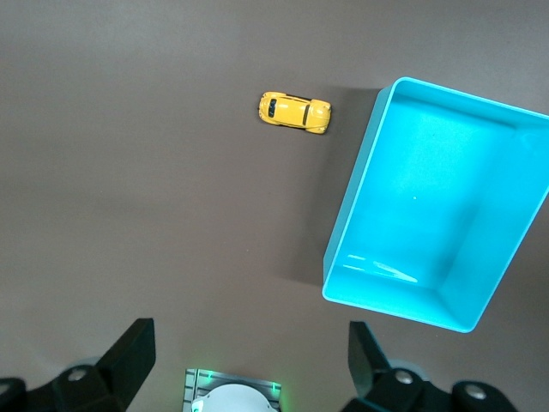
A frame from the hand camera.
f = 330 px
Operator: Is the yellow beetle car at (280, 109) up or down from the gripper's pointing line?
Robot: up
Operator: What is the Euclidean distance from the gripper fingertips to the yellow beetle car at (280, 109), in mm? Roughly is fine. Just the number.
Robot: 377
